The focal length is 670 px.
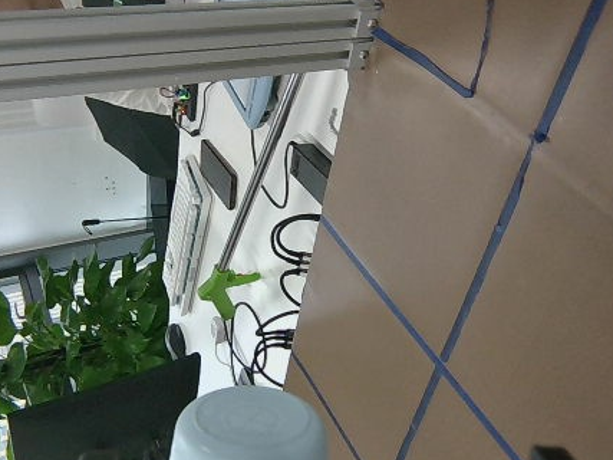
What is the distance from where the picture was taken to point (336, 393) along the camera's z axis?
841mm

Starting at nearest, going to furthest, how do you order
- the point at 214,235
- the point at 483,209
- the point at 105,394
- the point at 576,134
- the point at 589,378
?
the point at 576,134, the point at 589,378, the point at 483,209, the point at 105,394, the point at 214,235

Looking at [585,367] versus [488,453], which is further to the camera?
[488,453]

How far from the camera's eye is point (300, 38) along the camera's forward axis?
586 mm

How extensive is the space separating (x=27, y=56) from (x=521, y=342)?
0.438m

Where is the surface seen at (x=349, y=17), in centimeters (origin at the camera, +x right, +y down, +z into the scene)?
(3.8, -19.0, 59.9)

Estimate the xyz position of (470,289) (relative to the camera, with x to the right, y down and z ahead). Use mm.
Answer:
(141, 51, 585)

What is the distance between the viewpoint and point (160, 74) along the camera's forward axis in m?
0.541

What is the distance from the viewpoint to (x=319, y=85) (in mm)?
882

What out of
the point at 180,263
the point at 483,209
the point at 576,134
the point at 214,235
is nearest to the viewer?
the point at 576,134

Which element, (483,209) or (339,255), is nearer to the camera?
(483,209)

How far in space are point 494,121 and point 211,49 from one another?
0.235 meters

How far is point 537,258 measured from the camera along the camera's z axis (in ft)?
1.674

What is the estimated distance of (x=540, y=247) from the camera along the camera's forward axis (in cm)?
50.6

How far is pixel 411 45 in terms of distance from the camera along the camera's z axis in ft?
1.933

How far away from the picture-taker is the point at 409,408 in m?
0.702

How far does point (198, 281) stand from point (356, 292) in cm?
81.4

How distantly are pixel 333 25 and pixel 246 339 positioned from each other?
81.6 centimetres

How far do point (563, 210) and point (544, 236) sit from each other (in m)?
0.028

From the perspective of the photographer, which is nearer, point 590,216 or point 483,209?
point 590,216

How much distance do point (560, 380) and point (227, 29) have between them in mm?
379

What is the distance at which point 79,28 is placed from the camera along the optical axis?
491mm

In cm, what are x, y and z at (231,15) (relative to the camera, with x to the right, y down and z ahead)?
(-6.1, -17.6, 54.4)
